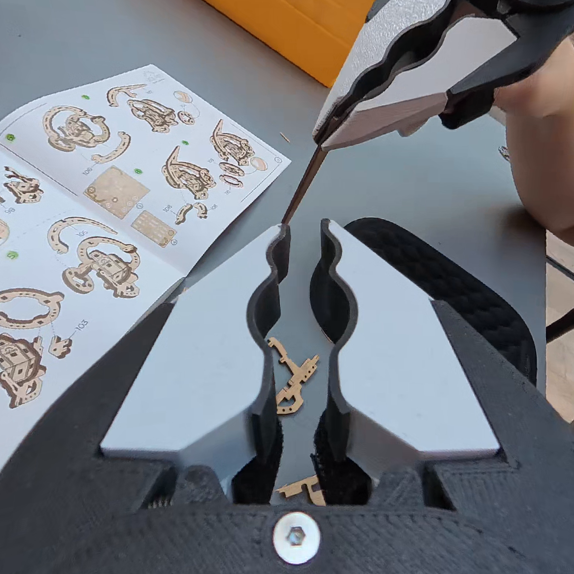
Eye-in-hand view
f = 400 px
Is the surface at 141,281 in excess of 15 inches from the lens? nope
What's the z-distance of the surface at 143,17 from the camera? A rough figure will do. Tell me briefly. Roughly 14 inches from the viewpoint.
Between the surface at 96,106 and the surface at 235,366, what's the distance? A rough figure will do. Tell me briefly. About 10 inches, straight-line.
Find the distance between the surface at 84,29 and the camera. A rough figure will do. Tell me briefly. Close to 12 inches.
